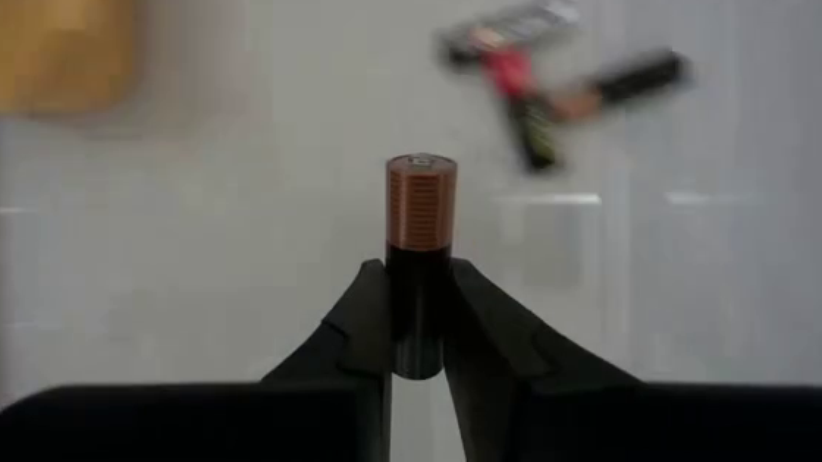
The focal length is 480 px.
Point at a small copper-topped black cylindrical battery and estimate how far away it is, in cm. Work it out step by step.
Position in the image: (420, 173)
Edge pixels: (418, 379), (422, 154)
Size in the image = sqrt((422 - 418)^2 + (379 - 154)^2) = 225 px
Real size ≈ 4.5 cm
Distance = focal length * real size / size in the image = 480 * 4.5 / 225 = 9.6 cm
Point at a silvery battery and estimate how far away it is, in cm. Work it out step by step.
Position in the image: (545, 16)
Edge pixels: (444, 54), (575, 4)
Size in the image = sqrt((575 - 444)^2 + (54 - 4)^2) = 140 px
Real size ≈ 5.0 cm
Distance = focal length * real size / size in the image = 480 * 5.0 / 140 = 17.1 cm
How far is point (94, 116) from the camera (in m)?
0.22
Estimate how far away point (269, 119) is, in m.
0.20
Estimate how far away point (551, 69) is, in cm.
18.4
